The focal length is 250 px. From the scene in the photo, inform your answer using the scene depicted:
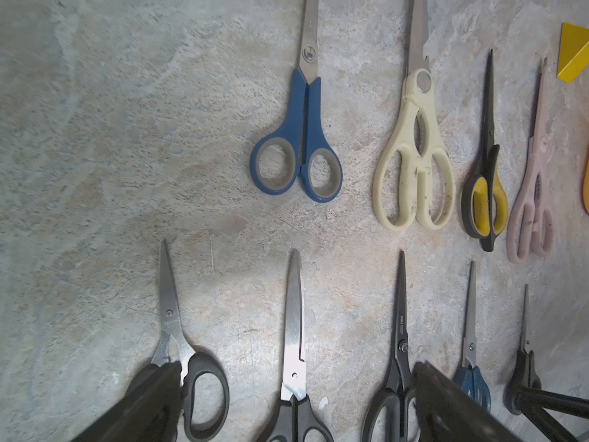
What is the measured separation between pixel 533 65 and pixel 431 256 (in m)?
0.237

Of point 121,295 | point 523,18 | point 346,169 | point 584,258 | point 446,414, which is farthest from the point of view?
point 584,258

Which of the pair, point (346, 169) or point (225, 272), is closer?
point (225, 272)

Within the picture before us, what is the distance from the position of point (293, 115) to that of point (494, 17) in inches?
9.58

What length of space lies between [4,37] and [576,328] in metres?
0.597

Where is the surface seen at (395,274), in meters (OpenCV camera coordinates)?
(0.085, 0.043, 0.205)

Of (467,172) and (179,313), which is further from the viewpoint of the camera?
(467,172)

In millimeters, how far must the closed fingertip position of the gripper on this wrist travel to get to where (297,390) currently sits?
99

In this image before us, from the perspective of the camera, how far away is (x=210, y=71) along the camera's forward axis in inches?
5.91

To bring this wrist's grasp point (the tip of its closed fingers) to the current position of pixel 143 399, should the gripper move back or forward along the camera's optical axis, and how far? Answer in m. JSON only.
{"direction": "back", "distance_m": 0.021}

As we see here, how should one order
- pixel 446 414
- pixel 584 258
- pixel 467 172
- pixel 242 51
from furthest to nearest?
pixel 584 258
pixel 467 172
pixel 242 51
pixel 446 414

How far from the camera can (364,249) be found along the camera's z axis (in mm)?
193

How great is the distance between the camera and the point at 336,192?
17.2cm

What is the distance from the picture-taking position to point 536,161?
0.265 meters

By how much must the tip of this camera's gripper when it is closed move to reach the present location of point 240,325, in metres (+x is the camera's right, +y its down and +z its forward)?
(-0.037, 0.009, 0.065)

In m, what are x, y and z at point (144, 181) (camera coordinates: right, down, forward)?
(-0.082, -0.020, 0.138)

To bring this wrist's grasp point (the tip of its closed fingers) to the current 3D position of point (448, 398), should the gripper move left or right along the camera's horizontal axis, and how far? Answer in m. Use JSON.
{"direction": "right", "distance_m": 0.042}

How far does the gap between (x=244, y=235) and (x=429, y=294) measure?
0.175m

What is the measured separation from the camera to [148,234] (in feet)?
0.456

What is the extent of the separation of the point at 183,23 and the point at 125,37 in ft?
0.101

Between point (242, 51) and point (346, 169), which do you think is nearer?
point (242, 51)

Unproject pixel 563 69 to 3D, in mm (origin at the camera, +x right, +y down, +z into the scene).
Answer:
(308, -162, 284)

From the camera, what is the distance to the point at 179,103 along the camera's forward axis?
0.144 metres

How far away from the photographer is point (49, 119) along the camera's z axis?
0.124 metres

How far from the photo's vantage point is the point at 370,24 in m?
0.191

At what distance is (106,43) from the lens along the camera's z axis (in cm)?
13.2

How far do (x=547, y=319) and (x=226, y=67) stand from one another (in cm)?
43.3
